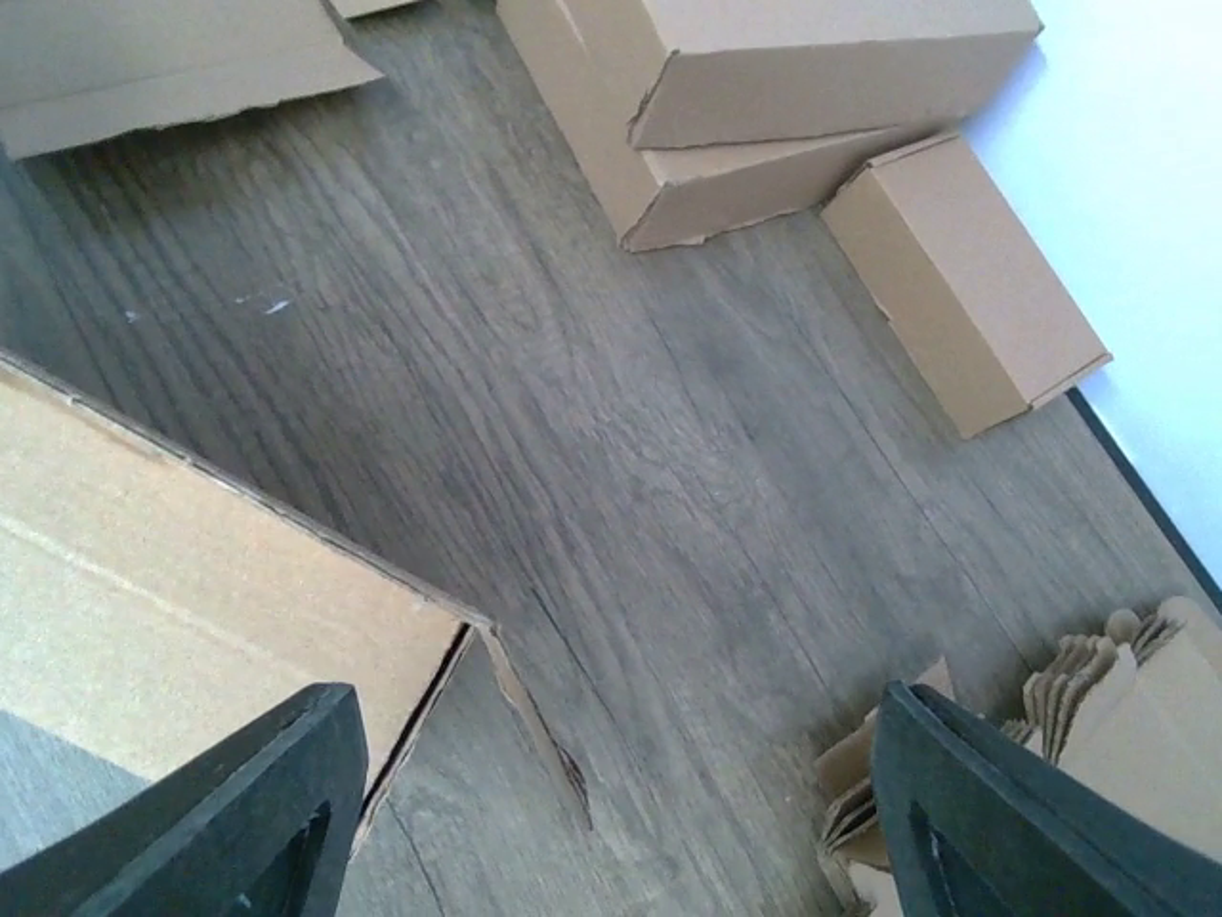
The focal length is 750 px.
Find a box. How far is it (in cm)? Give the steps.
Location: (957, 276)
Opposite edges: (876, 156), (1041, 404)
Apparent span = √((1041 - 876)² + (404 - 156)²) = 298 px
True span ≈ 18.2 cm
Distance from the camera = focal length × true span / apparent span = 750 × 18.2 / 298 = 45.8 cm
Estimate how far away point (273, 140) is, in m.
0.396
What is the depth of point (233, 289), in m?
0.366
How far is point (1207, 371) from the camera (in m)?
0.473
